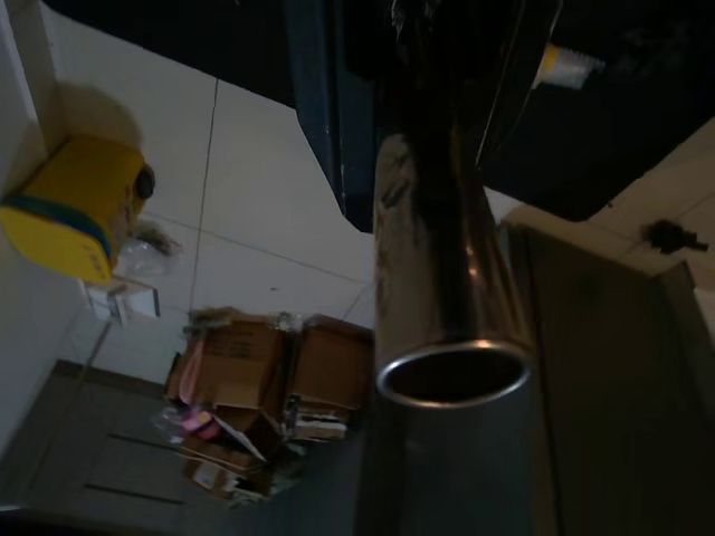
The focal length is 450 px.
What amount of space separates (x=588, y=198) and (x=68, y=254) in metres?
1.032

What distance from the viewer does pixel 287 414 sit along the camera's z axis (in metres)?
1.263

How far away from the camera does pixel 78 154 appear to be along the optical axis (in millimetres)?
936

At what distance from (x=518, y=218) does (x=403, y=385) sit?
964mm

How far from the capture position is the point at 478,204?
66mm

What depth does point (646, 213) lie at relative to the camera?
899mm

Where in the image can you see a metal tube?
(453, 336)

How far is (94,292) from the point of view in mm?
1338

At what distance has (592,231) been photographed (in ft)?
3.017

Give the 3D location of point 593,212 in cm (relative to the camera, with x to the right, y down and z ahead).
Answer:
(46.0, -10.1, 88.6)

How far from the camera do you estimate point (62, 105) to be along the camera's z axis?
914mm

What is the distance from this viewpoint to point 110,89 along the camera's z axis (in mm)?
878

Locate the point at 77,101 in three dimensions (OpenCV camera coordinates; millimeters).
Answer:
(-566, -328, 903)

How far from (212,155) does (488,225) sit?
950mm
